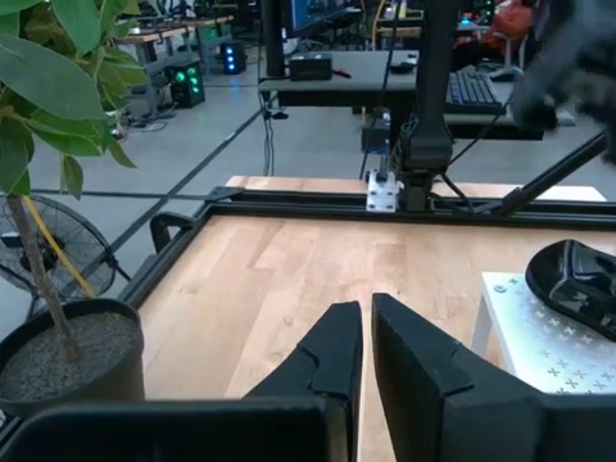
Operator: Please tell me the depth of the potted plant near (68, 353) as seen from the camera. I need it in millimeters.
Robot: ~365 mm.
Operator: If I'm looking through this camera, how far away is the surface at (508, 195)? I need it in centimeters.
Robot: ~67.0 cm.
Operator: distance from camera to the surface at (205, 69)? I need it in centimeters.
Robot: ~578.0 cm.
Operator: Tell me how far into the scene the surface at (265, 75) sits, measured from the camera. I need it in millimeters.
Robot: ~1160 mm.
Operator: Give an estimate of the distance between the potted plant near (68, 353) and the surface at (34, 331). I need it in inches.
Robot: ~2.1 in.
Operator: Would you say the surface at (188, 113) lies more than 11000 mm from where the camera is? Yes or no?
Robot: No.
